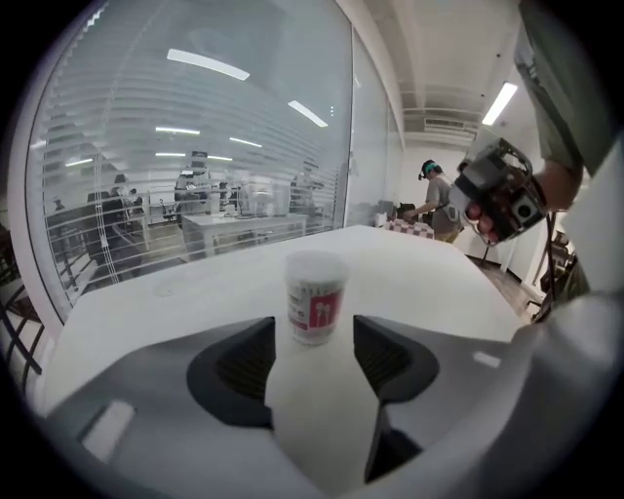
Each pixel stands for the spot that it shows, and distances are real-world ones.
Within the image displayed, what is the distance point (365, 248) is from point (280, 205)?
30.9 centimetres

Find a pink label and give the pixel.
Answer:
(315, 298)

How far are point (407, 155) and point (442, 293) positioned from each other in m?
3.786

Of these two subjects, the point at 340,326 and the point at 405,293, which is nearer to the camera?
the point at 340,326

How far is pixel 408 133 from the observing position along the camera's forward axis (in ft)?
7.561

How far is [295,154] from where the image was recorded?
43.8 centimetres

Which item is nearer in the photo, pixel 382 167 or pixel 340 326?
pixel 340 326

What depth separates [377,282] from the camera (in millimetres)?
272

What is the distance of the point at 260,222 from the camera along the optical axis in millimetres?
407

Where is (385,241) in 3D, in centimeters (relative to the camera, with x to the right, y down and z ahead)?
(30.9, -2.8, 58.1)

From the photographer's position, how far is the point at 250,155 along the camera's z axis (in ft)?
1.064

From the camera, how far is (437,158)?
7.672 ft

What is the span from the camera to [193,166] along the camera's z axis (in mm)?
231

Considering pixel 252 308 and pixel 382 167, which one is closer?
pixel 252 308

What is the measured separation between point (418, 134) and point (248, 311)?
3.951 metres

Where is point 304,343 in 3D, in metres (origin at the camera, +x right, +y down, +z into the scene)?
(-0.008, 0.106, 0.145)

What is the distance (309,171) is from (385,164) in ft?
4.384

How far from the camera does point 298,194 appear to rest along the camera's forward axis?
499mm
